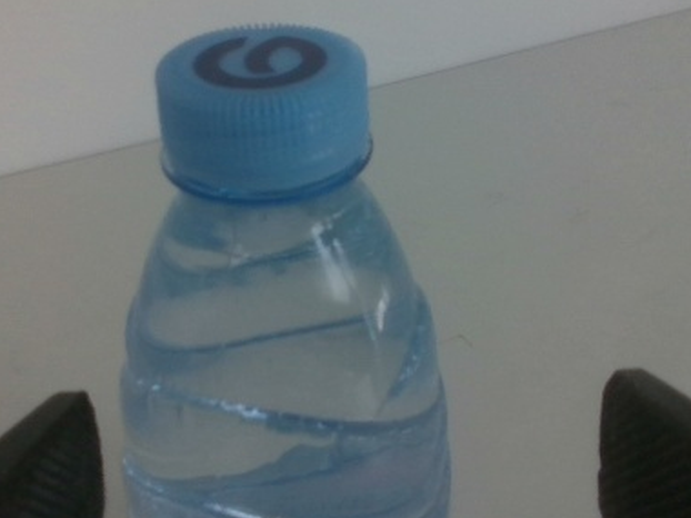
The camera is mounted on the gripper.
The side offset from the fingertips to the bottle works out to 18 millimetres to the left.
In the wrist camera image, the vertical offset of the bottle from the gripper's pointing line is 91 millimetres down.
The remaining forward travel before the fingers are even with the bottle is 122 millimetres.
